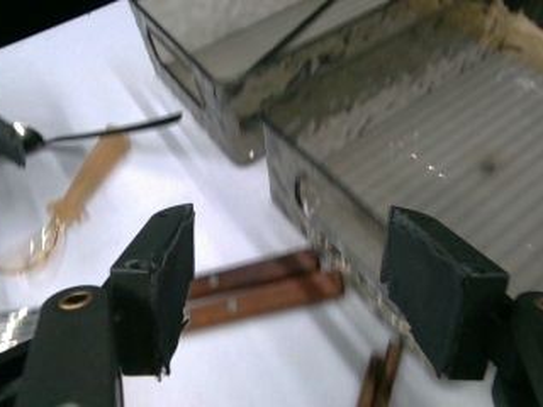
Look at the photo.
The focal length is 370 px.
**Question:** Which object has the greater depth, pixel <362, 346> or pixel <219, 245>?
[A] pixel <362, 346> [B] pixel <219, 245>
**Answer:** [B] pixel <219, 245>

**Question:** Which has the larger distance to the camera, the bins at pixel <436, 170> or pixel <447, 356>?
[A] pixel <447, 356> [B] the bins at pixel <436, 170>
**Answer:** [B] the bins at pixel <436, 170>

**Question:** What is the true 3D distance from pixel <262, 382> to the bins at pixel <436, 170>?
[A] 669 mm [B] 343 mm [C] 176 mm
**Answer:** [C] 176 mm

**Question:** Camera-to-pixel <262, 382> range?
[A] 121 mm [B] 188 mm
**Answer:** [B] 188 mm

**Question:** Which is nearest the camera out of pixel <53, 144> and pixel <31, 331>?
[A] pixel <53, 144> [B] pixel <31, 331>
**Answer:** [B] pixel <31, 331>

